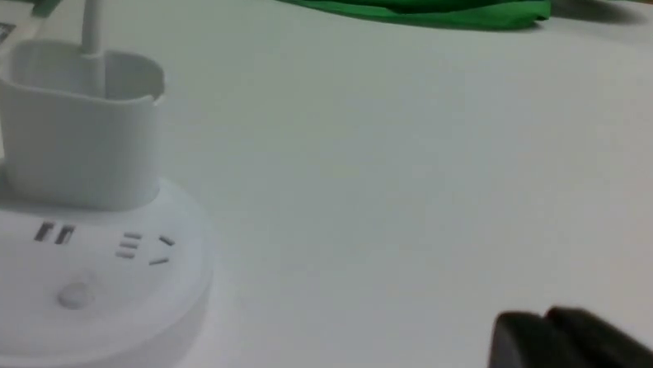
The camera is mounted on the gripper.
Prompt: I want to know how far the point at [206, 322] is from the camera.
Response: 12.6 inches.

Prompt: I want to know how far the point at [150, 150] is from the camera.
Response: 12.5 inches.

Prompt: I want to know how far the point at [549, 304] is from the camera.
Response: 14.6 inches.

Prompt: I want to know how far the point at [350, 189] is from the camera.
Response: 16.7 inches.

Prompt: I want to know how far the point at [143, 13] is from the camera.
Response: 22.6 inches.

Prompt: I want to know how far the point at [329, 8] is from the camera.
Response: 25.1 inches.

